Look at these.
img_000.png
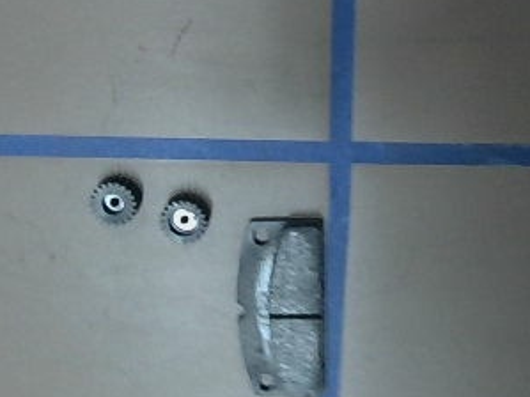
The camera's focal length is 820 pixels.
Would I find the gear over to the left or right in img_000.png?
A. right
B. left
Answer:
B.
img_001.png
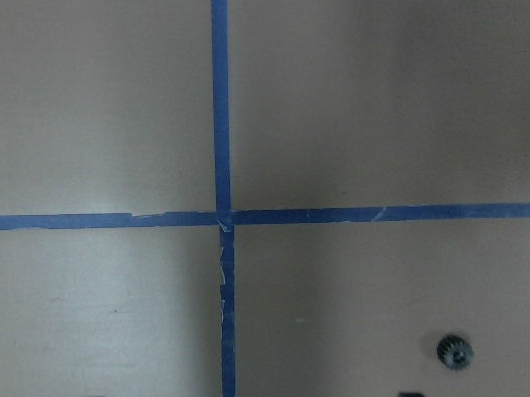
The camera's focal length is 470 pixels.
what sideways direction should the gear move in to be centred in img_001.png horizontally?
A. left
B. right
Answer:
A.
